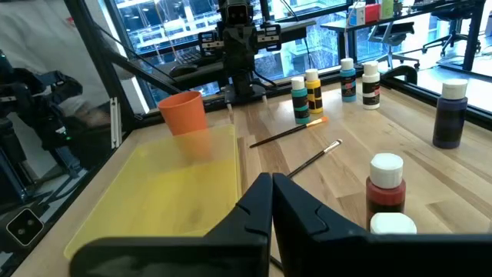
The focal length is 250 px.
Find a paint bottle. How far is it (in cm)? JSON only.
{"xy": [453, 101], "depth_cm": 34.6}
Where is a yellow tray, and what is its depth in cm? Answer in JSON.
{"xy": [171, 195], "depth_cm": 42.4}
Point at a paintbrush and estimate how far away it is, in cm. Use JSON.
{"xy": [324, 119], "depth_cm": 55.2}
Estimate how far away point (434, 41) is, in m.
3.593
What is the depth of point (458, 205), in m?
0.286
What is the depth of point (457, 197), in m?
0.298
